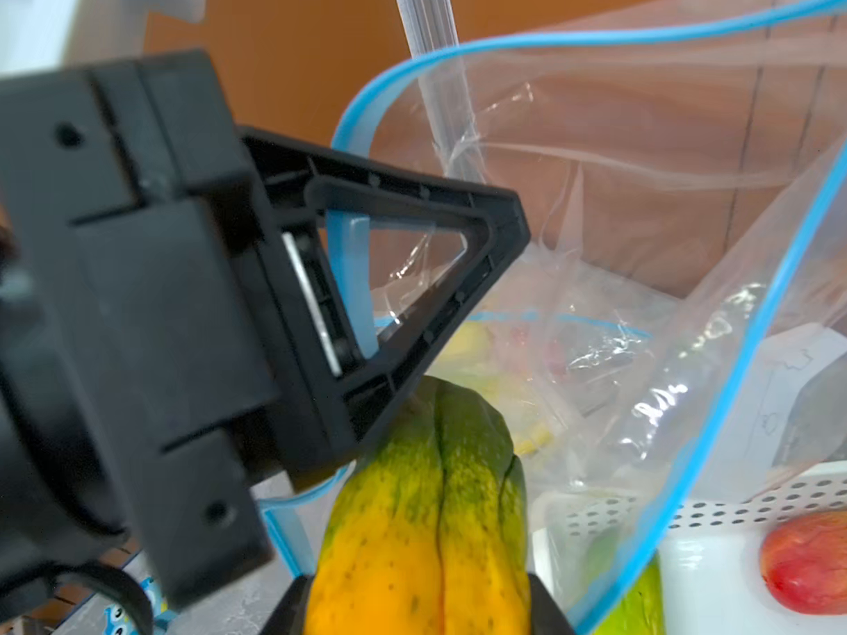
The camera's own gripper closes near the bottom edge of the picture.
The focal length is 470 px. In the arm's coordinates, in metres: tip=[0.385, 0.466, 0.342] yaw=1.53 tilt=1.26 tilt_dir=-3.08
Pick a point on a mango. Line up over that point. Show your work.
Mango: pixel (416, 504)
Spot straight below the gripper: (421, 599)
Error right in the image ≈ 0.005 m
Error up in the image ≈ 0.010 m
Image right, in the arm's axes = (cos(yaw), sin(yaw)) = (cos(1.53), sin(1.53)) = (0.041, 0.999)
Image up, in the arm's axes = (-sin(yaw), cos(yaw)) = (-0.999, 0.041)
Move = error right * image right + error up * image up = 0.005 * (0.041, 0.999) + 0.010 * (-0.999, 0.041) = (-0.010, 0.005) m
New position = tip + move = (0.385, 0.466) + (-0.010, 0.005) = (0.375, 0.471) m
Distance to move = sqrt((-0.010)^2 + 0.005^2) = 0.011 m
Lined up to begin with (within 0.02 m)? 0.011 < 0.02, so yes
